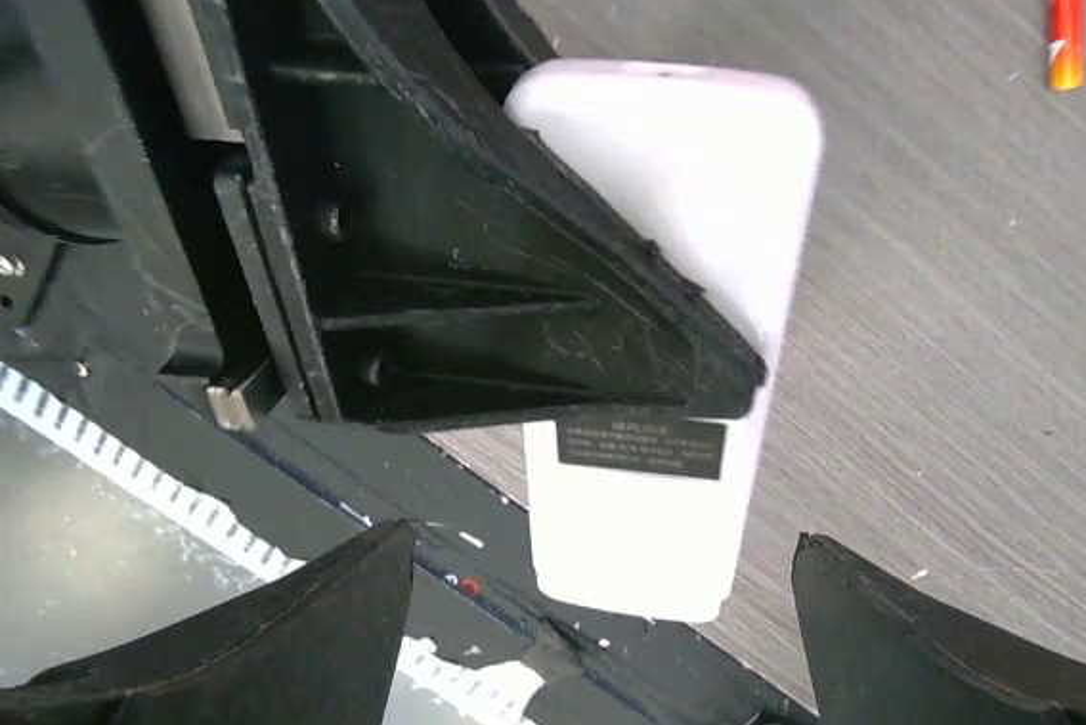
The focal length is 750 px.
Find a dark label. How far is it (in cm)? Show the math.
Position in the image: (660, 444)
Edges: (558, 434), (721, 451)
Size in pixels = sqrt((721 - 558)**2 + (451 - 434)**2) = 164 px
Physical size ~ 3.6 cm
Depth = focal length * physical size / size in pixels = 750 * 3.6 / 164 = 16.5 cm
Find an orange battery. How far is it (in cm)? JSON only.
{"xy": [1067, 43], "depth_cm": 26.0}
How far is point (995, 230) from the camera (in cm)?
29.5
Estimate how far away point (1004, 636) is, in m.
0.091
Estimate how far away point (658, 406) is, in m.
0.144
